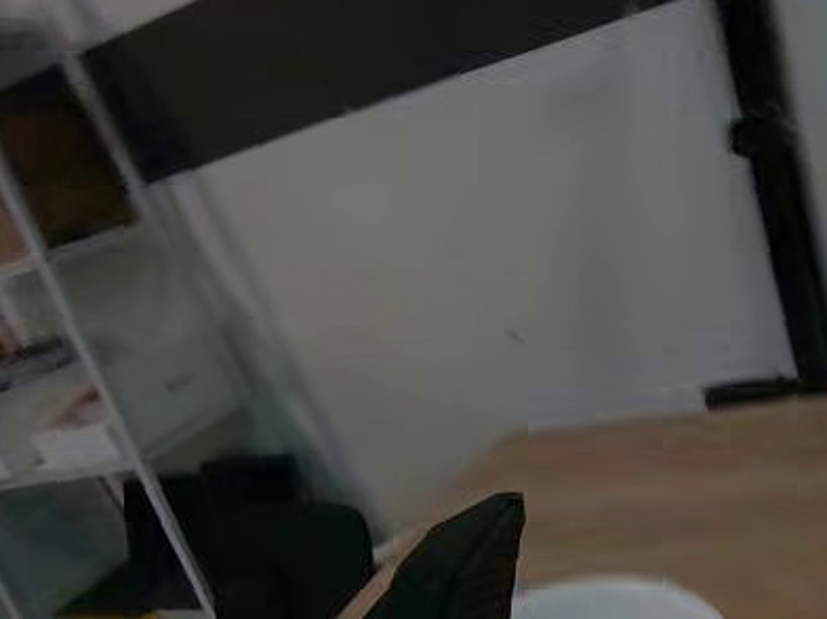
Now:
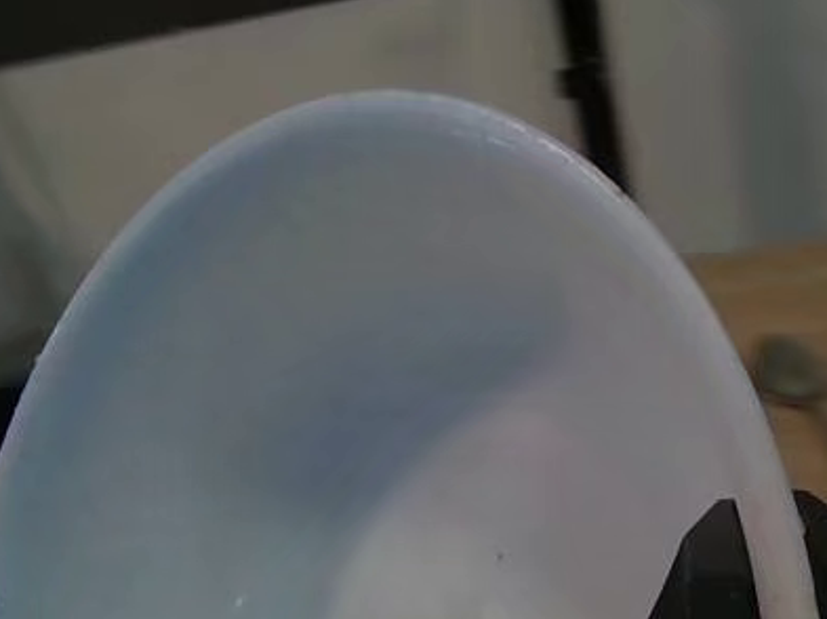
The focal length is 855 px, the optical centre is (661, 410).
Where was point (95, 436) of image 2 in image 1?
out of view
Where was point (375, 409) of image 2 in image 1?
out of view
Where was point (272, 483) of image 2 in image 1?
out of view
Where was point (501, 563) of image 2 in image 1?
out of view
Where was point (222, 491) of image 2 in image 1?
out of view
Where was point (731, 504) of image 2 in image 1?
on the gripper
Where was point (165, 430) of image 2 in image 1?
out of view
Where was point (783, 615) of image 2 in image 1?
out of view
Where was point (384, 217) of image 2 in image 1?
out of view
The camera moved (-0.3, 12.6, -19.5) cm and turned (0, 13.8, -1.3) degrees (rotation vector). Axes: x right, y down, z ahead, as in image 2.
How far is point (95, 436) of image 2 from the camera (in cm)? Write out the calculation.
Same point in image 1: out of view, so can't triangulate
Estimated depth ≈ 14.0 cm
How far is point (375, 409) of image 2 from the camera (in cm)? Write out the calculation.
Same point in image 1: out of view, so can't triangulate
Estimated depth ≈ 14.4 cm
